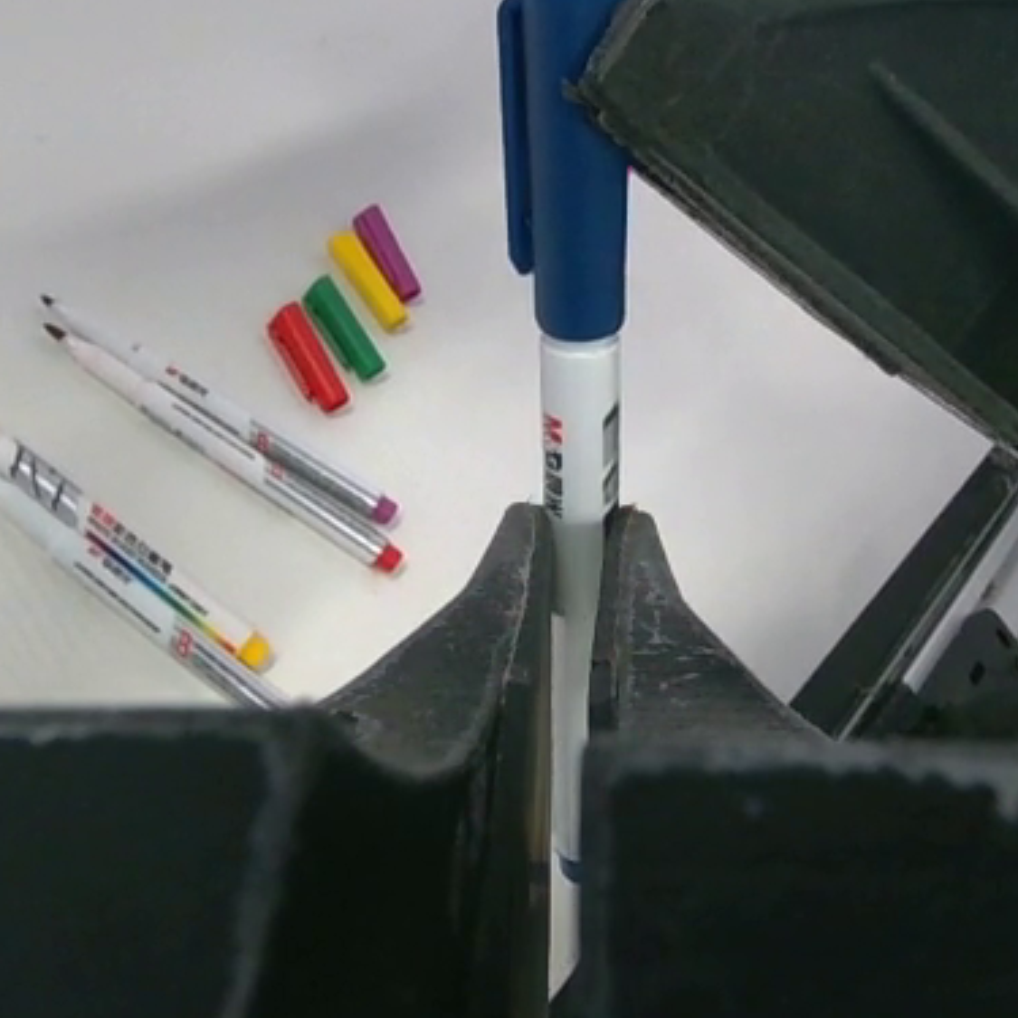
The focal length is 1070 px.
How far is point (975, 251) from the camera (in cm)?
13.6
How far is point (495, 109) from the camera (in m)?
0.514
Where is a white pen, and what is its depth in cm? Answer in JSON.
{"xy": [183, 419], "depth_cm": 34.2}
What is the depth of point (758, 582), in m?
0.474
